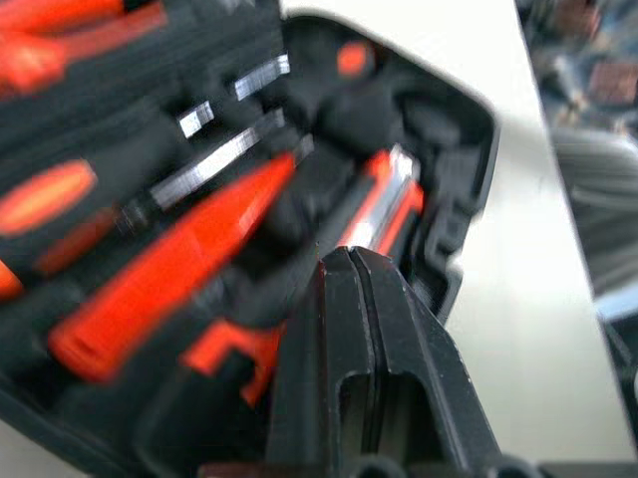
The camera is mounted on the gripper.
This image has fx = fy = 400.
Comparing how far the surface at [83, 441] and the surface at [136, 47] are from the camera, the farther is the surface at [136, 47].
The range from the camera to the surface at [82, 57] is 0.146 meters.
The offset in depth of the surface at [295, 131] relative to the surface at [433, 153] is -0.031 meters.
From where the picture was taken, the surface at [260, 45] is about 0.200 meters away.
